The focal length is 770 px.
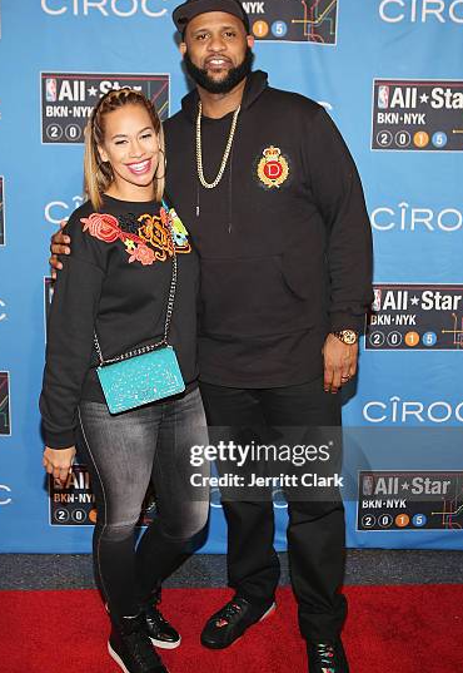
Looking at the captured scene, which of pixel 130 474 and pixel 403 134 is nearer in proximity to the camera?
pixel 130 474

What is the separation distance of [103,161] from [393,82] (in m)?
1.28

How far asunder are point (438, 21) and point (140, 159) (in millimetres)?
1402

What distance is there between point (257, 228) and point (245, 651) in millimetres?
1282

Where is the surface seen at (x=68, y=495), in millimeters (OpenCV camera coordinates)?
(-648, 630, 3032)

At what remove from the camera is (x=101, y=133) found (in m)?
1.95

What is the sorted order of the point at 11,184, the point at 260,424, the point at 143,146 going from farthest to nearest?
the point at 11,184, the point at 260,424, the point at 143,146

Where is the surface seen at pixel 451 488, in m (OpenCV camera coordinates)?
(0.88, 0.60, 3.07)

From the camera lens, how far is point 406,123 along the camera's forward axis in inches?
109

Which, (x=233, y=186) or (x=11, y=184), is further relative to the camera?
(x=11, y=184)

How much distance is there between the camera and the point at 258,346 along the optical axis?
2.21m

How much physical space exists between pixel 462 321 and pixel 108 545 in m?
1.61

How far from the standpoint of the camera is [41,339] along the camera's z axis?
2.91m

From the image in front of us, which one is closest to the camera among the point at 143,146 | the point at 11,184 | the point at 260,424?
the point at 143,146

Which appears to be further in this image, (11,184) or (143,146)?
(11,184)

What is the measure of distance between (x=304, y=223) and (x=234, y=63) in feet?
1.62

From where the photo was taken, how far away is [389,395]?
9.78ft

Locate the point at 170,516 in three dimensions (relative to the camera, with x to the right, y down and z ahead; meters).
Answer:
(-0.17, 0.51, 2.17)

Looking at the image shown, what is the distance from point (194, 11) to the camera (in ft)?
7.19

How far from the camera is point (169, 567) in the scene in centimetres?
230

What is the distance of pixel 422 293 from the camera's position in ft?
9.52

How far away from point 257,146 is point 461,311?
46.4 inches

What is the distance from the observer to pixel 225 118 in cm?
224
